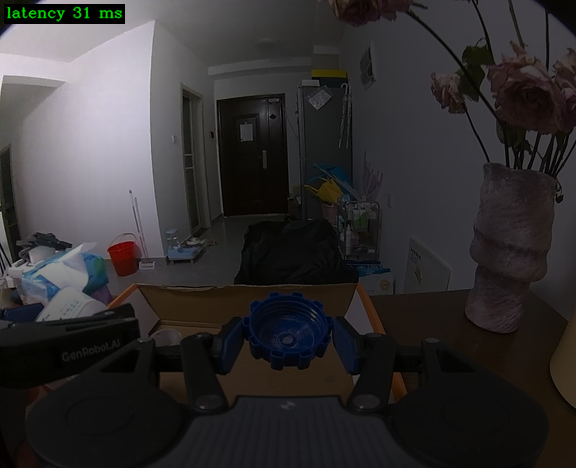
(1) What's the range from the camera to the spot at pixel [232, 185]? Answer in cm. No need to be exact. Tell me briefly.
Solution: Around 444 cm.
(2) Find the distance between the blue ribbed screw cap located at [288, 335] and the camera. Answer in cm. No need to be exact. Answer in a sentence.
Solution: It's 14 cm away.
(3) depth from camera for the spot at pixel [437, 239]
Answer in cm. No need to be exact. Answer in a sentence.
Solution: The camera is 100 cm from the spot at pixel [437, 239].
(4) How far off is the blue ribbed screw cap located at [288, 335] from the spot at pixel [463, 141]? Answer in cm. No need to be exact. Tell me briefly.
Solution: About 95 cm.
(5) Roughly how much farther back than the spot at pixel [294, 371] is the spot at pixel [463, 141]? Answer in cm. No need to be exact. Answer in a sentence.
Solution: The spot at pixel [463, 141] is 43 cm farther back.
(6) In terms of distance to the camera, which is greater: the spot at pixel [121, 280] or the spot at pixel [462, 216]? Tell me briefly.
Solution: Looks like the spot at pixel [121, 280].
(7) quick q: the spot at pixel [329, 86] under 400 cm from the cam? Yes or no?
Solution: yes
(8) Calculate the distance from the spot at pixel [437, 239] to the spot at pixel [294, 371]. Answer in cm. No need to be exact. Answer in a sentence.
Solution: That's roughly 97 cm.
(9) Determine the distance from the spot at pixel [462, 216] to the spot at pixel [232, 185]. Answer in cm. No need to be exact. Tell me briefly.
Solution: Best guess: 412 cm.
